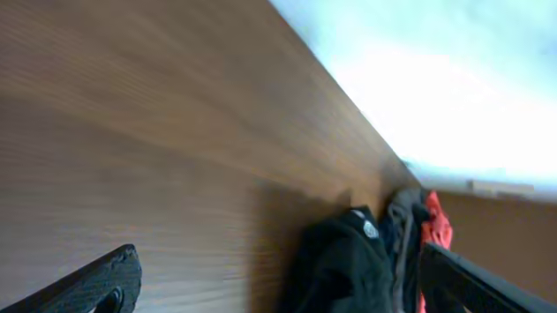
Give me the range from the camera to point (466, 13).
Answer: Approximately 22.1cm.
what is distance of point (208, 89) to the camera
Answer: Approximately 20.0cm.
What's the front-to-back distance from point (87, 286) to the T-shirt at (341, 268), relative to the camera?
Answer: Approximately 21.1cm.
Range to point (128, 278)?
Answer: Approximately 8.9cm.
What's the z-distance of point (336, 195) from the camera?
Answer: Approximately 38.1cm.
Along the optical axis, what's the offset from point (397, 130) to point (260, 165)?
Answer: Approximately -25.2cm.
